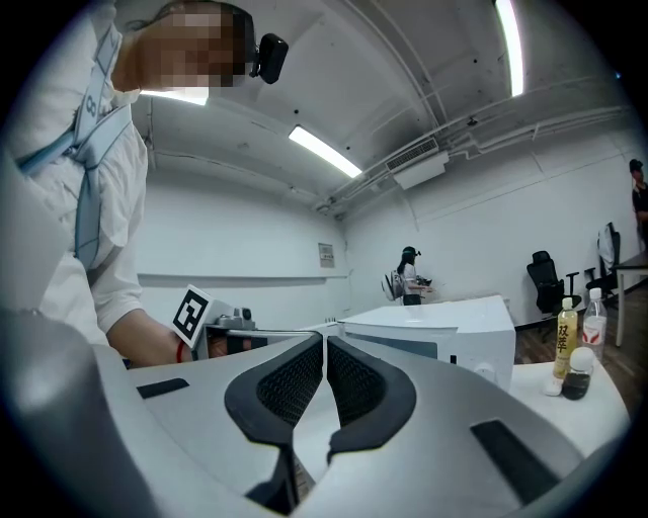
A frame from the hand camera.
Do you think the surface at 397,135 or the surface at 389,319 is closer to the camera?
The surface at 389,319.
Do you think the surface at 345,316 or the surface at 263,180 is closer to the camera?
The surface at 263,180.
Do you think the surface at 411,175 or the surface at 362,233 is closer to the camera?
The surface at 411,175.
What's the distance from my viewpoint to the surface at 322,227? (Unit: feet) Roughly is fine. Spell it out.
Eleven feet.
